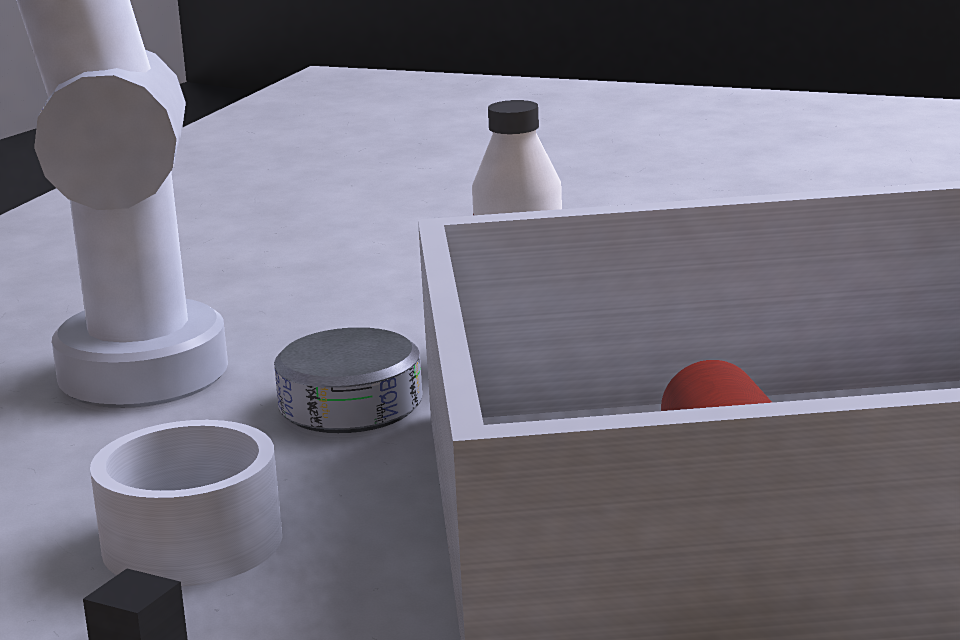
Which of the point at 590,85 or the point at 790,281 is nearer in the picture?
the point at 790,281

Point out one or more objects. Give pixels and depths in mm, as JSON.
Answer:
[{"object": "can", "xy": [348, 380], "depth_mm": 1050}]

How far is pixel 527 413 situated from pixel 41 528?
0.279 m

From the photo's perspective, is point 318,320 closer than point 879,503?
No

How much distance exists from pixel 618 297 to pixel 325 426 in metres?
0.182

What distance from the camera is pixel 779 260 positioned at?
104.7 cm

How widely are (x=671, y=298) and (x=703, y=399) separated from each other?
144 mm

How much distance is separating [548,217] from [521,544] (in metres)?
0.294

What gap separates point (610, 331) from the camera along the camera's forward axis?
1054mm

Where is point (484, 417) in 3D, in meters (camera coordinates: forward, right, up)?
(1.067, 0.003, -0.056)

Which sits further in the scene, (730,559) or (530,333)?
(530,333)

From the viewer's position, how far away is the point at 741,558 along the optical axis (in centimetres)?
78.6

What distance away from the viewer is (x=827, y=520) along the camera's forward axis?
783 mm

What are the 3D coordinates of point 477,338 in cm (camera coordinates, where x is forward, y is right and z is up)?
(104.9, -0.1, -1.0)

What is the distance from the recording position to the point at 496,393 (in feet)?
3.485

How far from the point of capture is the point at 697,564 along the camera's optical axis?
785 mm

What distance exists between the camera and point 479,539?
77.3 centimetres

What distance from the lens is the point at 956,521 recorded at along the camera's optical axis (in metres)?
0.788
